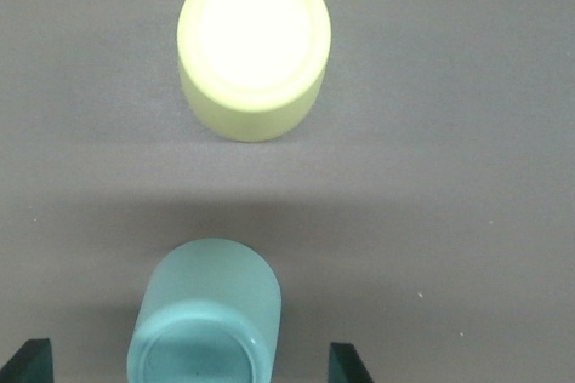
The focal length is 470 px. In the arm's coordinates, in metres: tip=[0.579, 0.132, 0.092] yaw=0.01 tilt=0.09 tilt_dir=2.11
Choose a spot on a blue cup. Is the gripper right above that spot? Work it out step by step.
Blue cup: pixel (200, 363)
Spot straight below the gripper: (199, 339)
Error right in the picture ≈ 0.000 m
Error up in the picture ≈ -0.009 m
Picture right, in the arm's axes = (cos(yaw), sin(yaw)) = (cos(0.01), sin(0.01)) = (1.000, 0.010)
Picture up, in the arm's axes = (-sin(yaw), cos(yaw)) = (-0.010, 1.000)
Move = error right × picture right + error up × picture up = 0.000 × (1.000, 0.010) + (-0.009) × (-0.010, 1.000) = (0.000, -0.009) m
Target = tip + move = (0.579, 0.132) + (0.000, -0.009) = (0.579, 0.123) m
Distance to move = √(0.000² + (-0.009)²) = 0.009 m
Lined up (within 0.02 m)? 0.009 < 0.02, so yes
